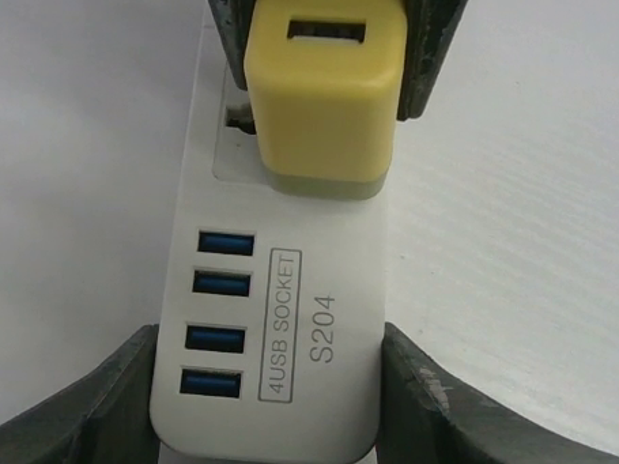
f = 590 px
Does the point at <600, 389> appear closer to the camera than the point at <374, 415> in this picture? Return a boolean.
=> false
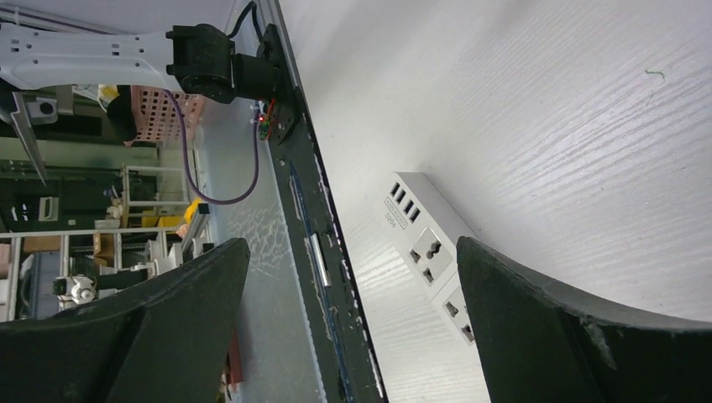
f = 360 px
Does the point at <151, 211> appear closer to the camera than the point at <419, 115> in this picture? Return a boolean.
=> false
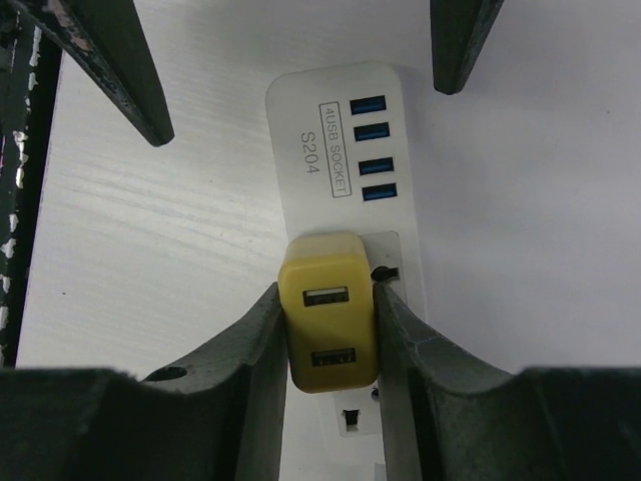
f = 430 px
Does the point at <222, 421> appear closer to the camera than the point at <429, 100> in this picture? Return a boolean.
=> true
